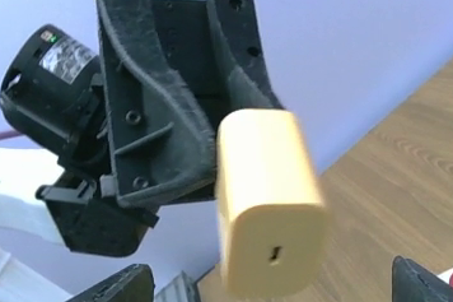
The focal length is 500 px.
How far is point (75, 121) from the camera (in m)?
0.301
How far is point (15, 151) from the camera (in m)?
0.399
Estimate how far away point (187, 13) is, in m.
0.250
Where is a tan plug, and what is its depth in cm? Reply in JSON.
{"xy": [274, 214], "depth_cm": 13.4}
